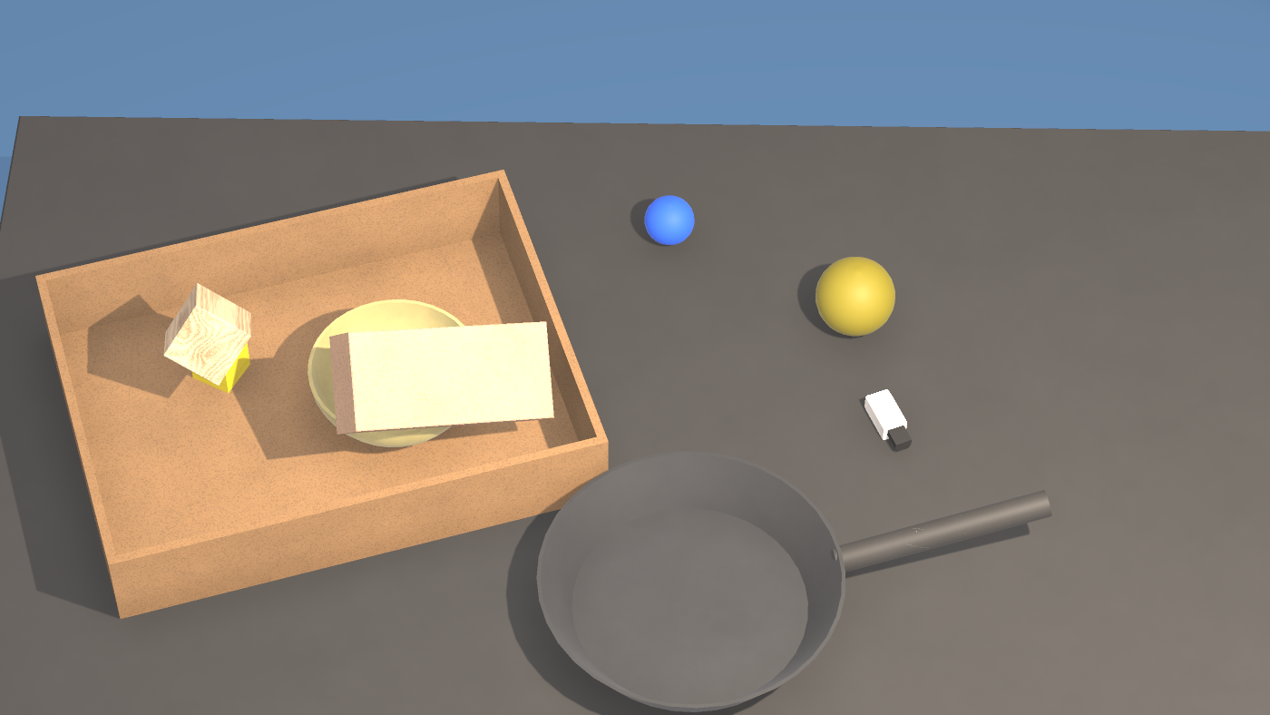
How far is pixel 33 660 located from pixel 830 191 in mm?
803

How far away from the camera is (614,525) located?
97.42 inches

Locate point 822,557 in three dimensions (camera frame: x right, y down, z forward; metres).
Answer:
(0.147, 0.157, 2.430)

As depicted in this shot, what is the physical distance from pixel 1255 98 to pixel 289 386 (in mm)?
1815

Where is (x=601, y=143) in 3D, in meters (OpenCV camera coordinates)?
(-0.029, -0.189, 2.737)

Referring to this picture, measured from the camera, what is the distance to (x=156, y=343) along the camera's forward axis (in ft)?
8.50

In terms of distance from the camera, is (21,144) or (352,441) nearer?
(352,441)

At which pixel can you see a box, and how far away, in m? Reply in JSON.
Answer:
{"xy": [441, 377], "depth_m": 2.434}

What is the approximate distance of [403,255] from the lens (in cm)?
265.2

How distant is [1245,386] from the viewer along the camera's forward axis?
2577 mm

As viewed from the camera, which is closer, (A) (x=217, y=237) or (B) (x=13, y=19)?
(A) (x=217, y=237)

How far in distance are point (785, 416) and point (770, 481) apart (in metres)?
0.10

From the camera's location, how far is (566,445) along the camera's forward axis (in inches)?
96.01

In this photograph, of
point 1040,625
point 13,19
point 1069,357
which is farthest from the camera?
point 13,19

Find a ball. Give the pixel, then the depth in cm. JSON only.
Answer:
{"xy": [855, 296], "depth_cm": 255.6}

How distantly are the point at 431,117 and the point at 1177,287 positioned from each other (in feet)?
4.95

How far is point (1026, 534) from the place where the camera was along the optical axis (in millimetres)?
2481

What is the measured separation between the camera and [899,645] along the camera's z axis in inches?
95.08

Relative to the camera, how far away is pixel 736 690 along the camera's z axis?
7.819 ft
